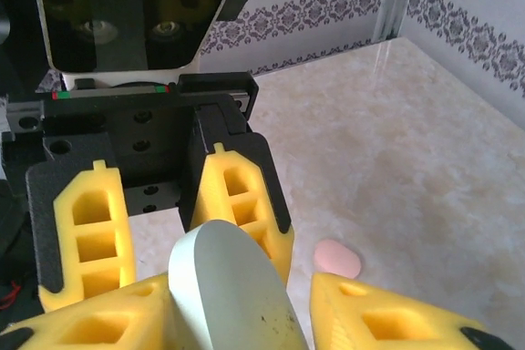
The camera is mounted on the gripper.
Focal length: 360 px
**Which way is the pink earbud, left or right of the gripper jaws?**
right

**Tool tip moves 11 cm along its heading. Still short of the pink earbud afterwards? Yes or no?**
yes

